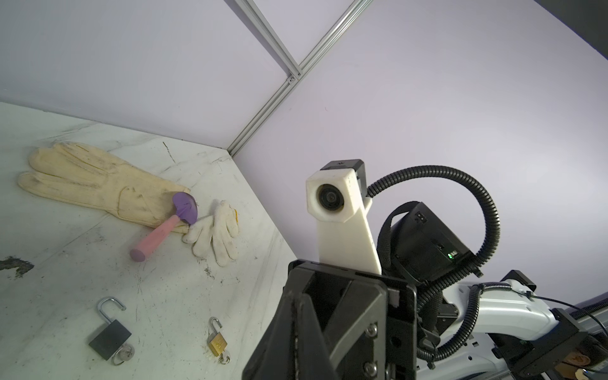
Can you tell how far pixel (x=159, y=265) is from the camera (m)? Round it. 0.37 meters
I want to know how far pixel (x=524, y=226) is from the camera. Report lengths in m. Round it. 0.59 meters
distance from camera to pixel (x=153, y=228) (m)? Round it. 0.41 meters
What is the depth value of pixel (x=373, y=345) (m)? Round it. 0.13 meters
